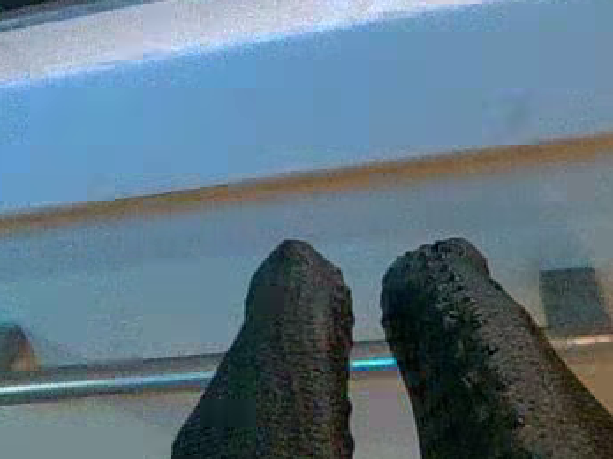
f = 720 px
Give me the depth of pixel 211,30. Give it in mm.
147 mm
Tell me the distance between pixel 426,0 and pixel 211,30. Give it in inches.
1.8 in
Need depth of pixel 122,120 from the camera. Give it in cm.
15.7 cm
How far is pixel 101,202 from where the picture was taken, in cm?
17.2 cm
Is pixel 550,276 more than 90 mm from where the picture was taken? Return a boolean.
true
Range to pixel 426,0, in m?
0.134 m
